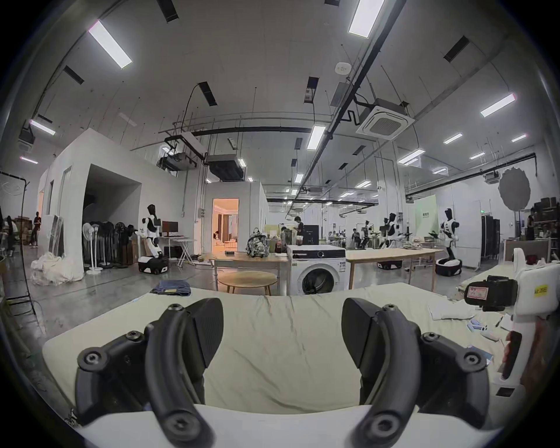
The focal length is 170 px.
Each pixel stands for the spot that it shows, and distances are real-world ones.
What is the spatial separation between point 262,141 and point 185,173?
3.872 m

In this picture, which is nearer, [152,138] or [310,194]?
[152,138]

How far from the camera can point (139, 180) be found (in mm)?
3689

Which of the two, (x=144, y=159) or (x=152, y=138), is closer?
(x=144, y=159)

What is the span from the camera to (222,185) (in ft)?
22.037

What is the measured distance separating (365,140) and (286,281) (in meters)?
7.668

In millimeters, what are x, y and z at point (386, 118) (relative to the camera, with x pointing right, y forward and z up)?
(2186, 2508, 2178)

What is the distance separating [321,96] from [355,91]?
255.2cm

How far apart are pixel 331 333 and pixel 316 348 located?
12.8 centimetres

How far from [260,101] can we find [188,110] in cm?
268.9

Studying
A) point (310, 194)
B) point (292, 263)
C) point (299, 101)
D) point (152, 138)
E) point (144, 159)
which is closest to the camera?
point (292, 263)

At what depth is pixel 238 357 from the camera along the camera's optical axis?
1.490 ft

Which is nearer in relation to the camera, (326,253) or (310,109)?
(326,253)

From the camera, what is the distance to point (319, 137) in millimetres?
3864

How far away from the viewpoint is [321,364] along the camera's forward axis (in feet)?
1.397

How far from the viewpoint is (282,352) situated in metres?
0.503

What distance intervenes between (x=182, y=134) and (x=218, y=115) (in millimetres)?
2478

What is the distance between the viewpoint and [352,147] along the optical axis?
24.155 ft

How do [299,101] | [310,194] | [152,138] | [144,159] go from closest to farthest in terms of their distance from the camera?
[144,159] → [299,101] → [152,138] → [310,194]

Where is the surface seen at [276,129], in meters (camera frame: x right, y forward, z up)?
(-0.117, 4.129, 2.640)

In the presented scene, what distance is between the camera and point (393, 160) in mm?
6086

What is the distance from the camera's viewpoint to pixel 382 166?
617.9 cm

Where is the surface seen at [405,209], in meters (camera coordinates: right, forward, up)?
(5.408, 5.859, 0.638)
